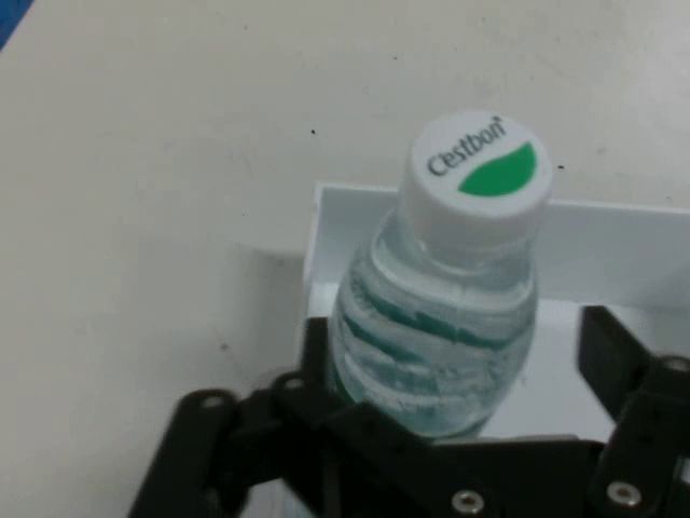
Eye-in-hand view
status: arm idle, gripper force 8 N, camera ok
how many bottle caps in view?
Just one
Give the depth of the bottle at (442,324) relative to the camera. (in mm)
The bottle at (442,324) sits about 155 mm away.
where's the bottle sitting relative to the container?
The bottle is in the white container.
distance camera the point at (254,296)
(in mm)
That's 310 mm.
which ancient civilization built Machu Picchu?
The Inca built Machu Picchu in the 15th century.
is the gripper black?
Yes, it's black
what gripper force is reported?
8 N
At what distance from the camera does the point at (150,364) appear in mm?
Maybe 287 mm.
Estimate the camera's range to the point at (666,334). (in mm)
The camera is 300 mm from the point at (666,334).
